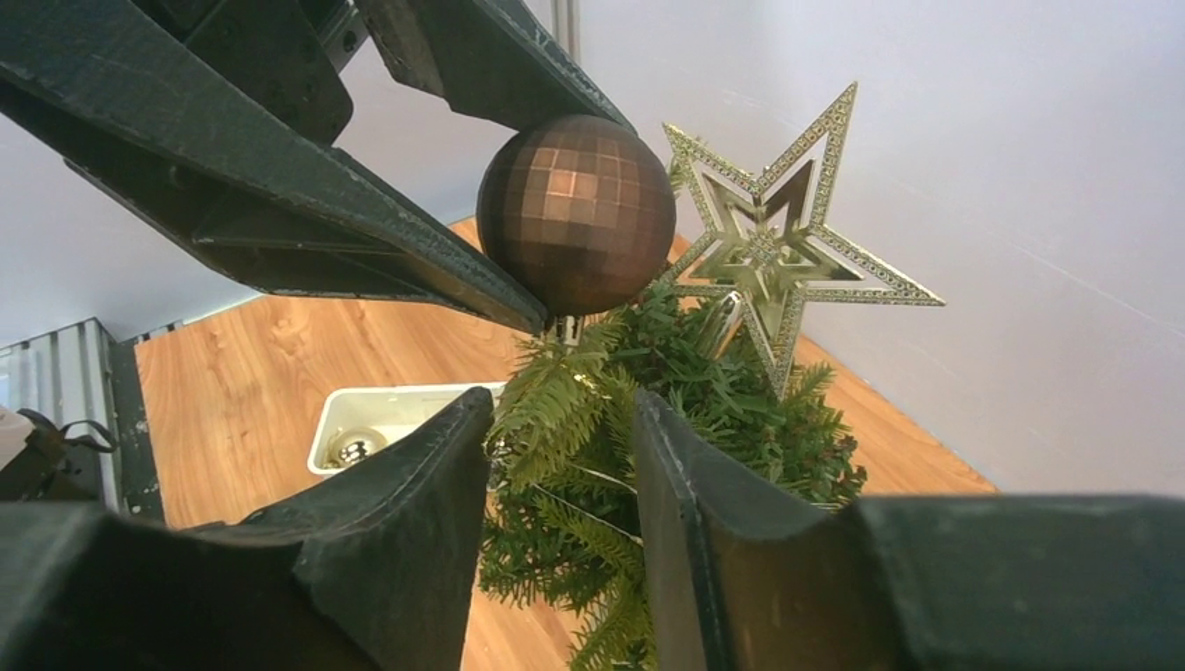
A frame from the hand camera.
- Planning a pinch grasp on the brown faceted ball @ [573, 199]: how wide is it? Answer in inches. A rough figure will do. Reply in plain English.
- The estimated width of the brown faceted ball @ [573, 199] is 2 inches.
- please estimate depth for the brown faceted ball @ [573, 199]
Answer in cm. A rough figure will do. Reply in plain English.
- The camera sees the brown faceted ball @ [573, 199] at a depth of 13 centimeters.
